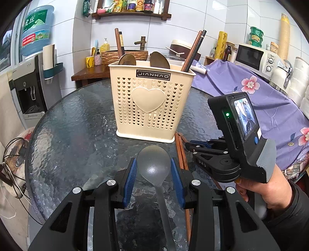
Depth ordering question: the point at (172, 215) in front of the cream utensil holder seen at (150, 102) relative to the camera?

yes

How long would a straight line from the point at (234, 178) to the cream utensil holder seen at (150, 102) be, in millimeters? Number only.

169

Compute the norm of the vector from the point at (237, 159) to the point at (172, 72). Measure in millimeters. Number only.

146

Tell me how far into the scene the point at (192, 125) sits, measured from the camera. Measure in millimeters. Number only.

326

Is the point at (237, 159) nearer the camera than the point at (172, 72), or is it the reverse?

point at (237, 159)

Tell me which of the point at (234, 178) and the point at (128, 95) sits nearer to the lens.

point at (234, 178)

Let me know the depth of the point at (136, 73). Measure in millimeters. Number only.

165

